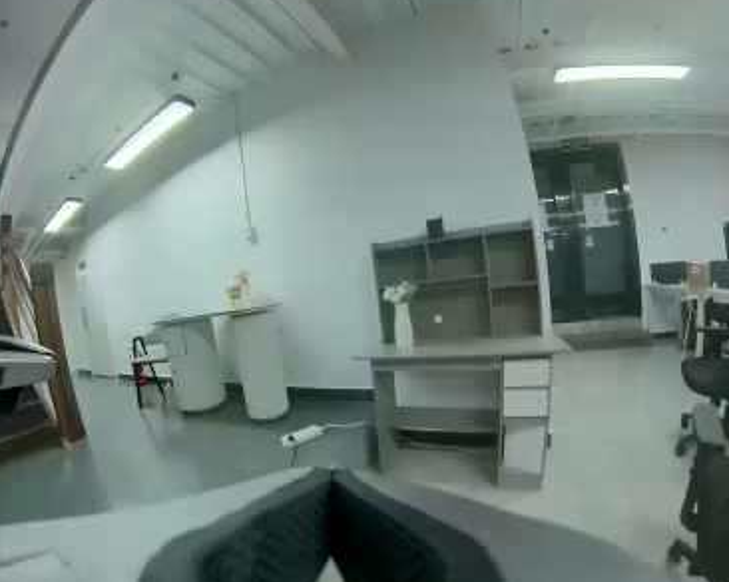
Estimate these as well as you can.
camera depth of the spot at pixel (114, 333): 309 cm
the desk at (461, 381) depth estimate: 170 cm
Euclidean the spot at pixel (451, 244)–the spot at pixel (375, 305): 60 cm
